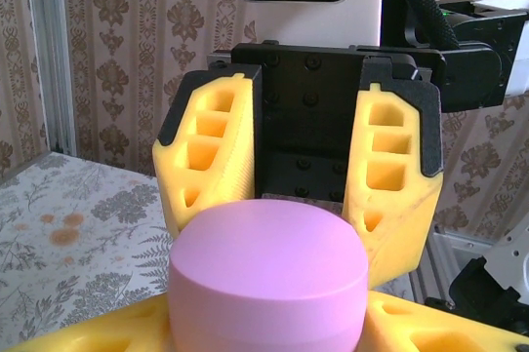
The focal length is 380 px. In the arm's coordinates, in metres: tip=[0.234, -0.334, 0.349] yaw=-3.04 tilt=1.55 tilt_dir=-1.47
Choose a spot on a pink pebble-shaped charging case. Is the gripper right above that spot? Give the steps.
Pink pebble-shaped charging case: at (268, 285)
Spot straight below the gripper: (269, 308)
Error right in the image ≈ -0.004 m
Error up in the image ≈ -0.020 m (as if seen from straight overhead; perspective puts the point's pixel above the landing spot)
Image right, in the arm's axes = (cos(yaw), sin(yaw)) = (cos(-3.04), sin(-3.04)) = (-0.995, -0.101)
Image up, in the arm's axes = (-sin(yaw), cos(yaw)) = (0.101, -0.995)
Move = error right · image right + error up · image up = -0.004 · (-0.995, -0.101) + (-0.020) · (0.101, -0.995) = (0.002, 0.020) m
Goal = tip + move = (0.234, -0.334) + (0.002, 0.020) = (0.236, -0.314) m
Distance to move = √(0.002² + 0.020²) = 0.02010 m
Lined up (within 0.02 m)? 0.02010 ≥ 0.02, so no
